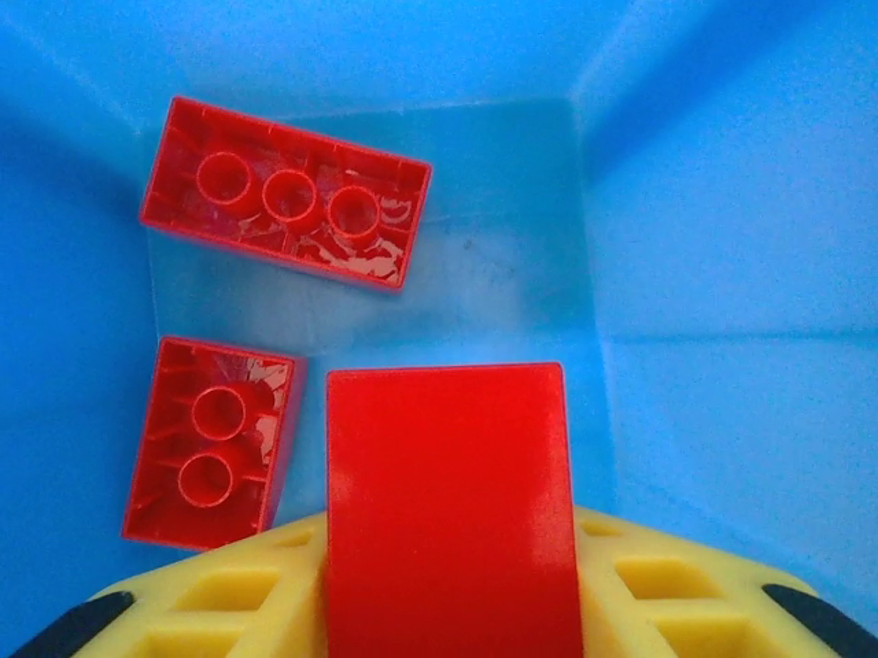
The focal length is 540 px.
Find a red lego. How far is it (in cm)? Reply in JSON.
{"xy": [284, 195], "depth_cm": 13.4}
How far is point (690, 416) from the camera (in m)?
0.122
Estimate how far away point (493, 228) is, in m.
0.156
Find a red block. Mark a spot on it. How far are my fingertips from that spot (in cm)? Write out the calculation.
Where the fingertips would meet: at (447, 532), depth ≈ 9.3 cm
Red block: at (453, 555), depth ≈ 6.6 cm
Ahead = object depth − fingertip depth = 6.6 − 9.3 = -2.7 cm
Right of the fingertips ≈ 0.0 cm
Down from the fingertips ≈ -0.7 cm
Straight-line distance = √(ahead² + right² + down²) = √((-2.7)² + 0.0² + (-0.7)²) = 2.8 cm
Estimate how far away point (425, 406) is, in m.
0.069
